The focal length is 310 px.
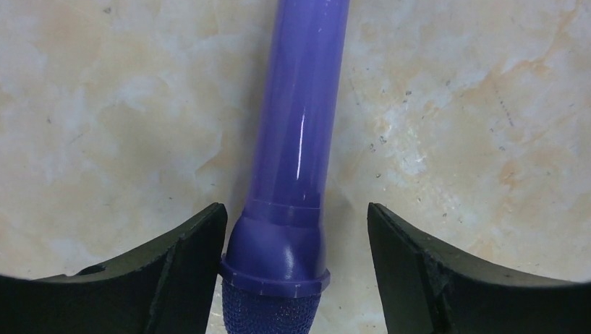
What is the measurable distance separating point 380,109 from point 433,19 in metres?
0.06

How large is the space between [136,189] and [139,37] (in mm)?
78

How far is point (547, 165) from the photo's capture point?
0.17 meters

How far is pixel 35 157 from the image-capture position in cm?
16.0

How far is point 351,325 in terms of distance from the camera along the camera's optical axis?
17.3cm

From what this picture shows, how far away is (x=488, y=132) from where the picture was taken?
16.9 centimetres

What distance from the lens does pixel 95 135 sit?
0.16 metres

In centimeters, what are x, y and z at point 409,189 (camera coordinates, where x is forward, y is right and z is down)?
(16.9, 6.2, 1.2)

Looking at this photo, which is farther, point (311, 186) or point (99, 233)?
point (99, 233)

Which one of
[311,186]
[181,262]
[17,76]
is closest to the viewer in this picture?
[181,262]

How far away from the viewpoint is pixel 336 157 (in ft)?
0.55

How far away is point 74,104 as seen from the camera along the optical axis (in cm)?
15.9

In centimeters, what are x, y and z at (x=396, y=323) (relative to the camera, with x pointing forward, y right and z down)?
(10.7, 3.5, 5.4)

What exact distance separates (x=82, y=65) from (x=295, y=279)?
0.491ft

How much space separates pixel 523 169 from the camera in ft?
0.56

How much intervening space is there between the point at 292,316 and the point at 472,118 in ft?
0.45

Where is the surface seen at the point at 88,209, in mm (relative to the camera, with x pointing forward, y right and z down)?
(163, -109, 22)

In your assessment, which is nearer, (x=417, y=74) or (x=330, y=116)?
(x=330, y=116)

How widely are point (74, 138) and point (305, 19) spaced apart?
0.13 metres

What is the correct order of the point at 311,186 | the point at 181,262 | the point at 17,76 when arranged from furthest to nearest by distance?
the point at 17,76
the point at 311,186
the point at 181,262

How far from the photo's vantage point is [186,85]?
0.16 m

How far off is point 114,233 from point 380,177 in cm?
14.5

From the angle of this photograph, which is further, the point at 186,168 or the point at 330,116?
the point at 186,168
